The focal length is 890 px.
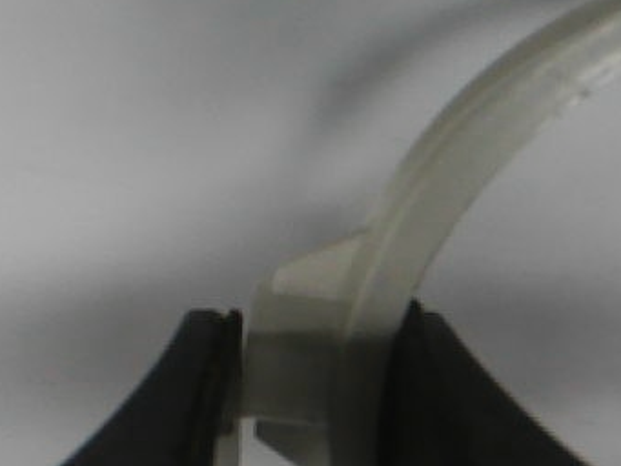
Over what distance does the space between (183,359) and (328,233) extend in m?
0.088

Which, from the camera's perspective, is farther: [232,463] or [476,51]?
[476,51]

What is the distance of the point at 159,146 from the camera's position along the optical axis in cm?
18.6

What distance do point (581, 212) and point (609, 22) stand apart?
0.305 feet

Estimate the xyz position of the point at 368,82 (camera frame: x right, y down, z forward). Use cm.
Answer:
(1.2, -3.2, 18.8)

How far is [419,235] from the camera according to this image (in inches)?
4.50

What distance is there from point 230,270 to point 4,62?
2.49 inches

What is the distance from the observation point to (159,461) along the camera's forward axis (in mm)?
84

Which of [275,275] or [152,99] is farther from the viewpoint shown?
[152,99]

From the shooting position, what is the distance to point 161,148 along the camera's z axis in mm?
187

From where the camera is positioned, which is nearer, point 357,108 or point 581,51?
point 581,51

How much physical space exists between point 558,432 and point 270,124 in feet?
0.307

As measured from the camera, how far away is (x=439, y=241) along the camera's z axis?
115mm

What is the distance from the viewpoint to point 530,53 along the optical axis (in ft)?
0.366

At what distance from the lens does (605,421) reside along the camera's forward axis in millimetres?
204

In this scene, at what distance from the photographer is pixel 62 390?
0.634ft

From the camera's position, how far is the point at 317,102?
18.8cm

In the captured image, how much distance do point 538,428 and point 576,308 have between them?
0.373ft

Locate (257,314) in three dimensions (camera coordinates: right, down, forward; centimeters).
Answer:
(-0.7, 1.1, 12.4)

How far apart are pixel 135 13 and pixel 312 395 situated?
96mm

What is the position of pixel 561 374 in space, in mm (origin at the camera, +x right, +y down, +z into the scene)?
(56, 31, 201)
